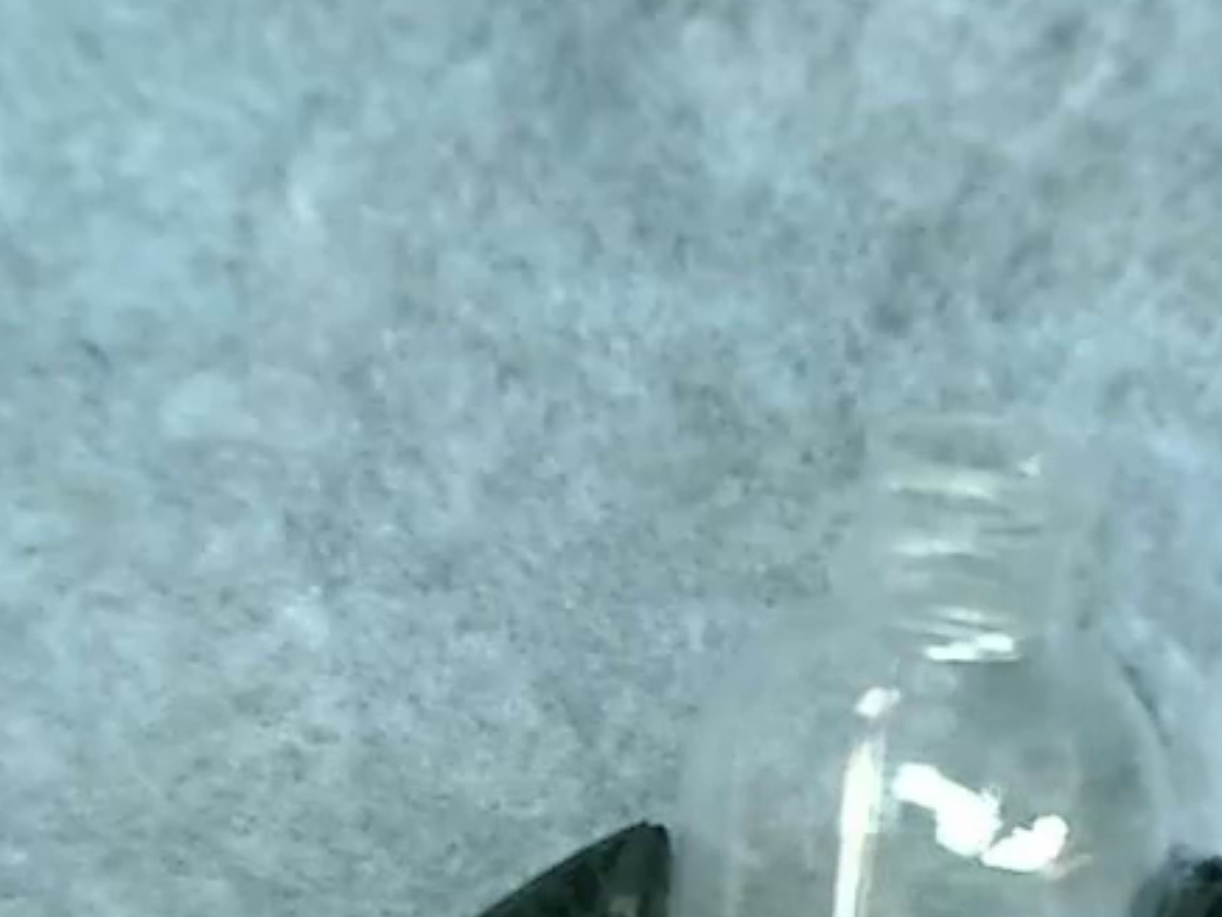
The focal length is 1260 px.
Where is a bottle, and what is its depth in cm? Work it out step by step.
Location: (920, 842)
Edge pixels: (678, 842), (1144, 881)
Apparent size = sqrt((1144 - 678)^2 + (881 - 842)^2) = 468 px
True size: about 4.5 cm
Depth = focal length * true size / apparent size = 1260 * 4.5 / 468 = 12.1 cm
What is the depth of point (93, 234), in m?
0.11
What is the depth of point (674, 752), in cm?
12.6
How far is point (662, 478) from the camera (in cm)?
11.6
